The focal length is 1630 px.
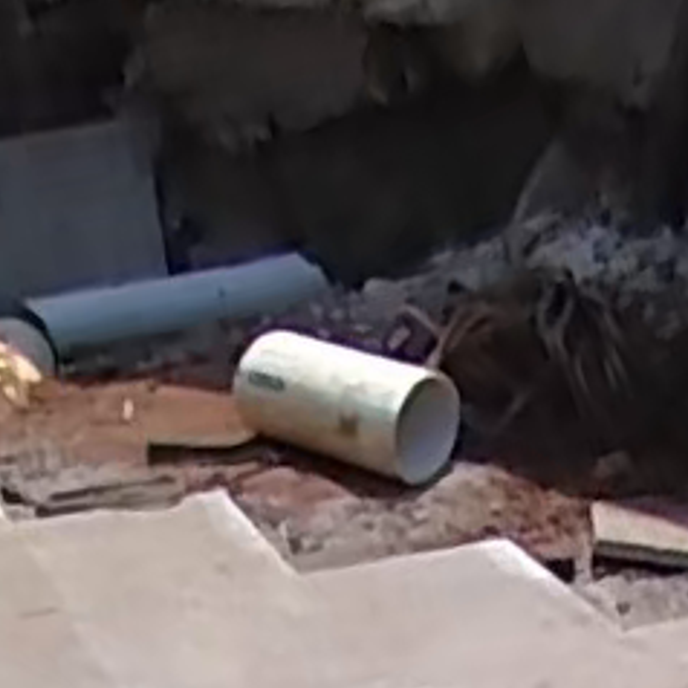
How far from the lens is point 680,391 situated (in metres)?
1.403

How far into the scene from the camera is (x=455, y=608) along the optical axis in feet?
3.351

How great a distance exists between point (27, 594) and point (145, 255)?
5.656 ft

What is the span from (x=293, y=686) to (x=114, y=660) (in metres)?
0.110

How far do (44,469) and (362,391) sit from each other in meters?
0.262

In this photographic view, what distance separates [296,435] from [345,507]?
10.4cm

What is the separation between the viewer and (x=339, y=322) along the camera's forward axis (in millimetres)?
1760

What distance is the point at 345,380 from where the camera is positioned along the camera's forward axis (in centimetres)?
128.5

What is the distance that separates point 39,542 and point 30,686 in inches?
7.00

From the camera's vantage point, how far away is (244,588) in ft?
3.401

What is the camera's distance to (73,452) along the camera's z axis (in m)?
1.346

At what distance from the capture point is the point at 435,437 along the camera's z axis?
1320mm

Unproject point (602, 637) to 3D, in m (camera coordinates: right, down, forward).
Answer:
(0.157, 0.178, 0.983)

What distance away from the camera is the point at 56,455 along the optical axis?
1.338 meters

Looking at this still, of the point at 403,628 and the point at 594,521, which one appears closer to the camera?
the point at 403,628

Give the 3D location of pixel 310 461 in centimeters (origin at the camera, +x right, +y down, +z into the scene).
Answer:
(-2.7, 9.6, 133.2)

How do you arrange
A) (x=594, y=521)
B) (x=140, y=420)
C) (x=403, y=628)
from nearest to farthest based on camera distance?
(x=403, y=628), (x=594, y=521), (x=140, y=420)

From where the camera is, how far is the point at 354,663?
944 mm

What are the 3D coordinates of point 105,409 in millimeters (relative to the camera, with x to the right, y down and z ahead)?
(-219, 60, 1500)

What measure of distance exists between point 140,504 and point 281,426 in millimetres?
203

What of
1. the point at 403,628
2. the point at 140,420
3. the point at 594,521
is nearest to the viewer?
the point at 403,628

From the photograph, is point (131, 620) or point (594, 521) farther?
point (594, 521)
